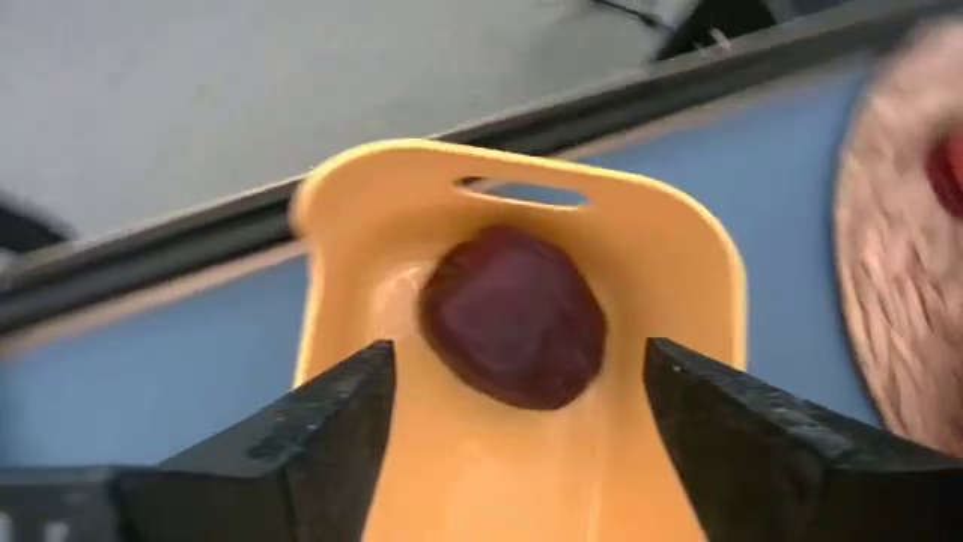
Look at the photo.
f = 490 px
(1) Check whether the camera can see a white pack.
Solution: No.
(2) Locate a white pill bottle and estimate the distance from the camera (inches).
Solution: No white pill bottle in view, so I can't say.
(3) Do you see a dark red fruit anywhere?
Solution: Yes.
